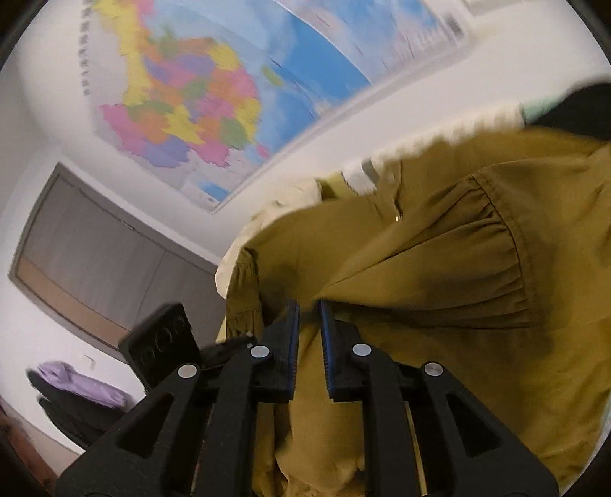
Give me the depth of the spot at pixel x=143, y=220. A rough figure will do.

approximately 125 centimeters

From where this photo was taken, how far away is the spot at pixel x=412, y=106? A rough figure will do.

approximately 26 centimeters

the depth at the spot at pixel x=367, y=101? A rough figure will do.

approximately 29 centimeters

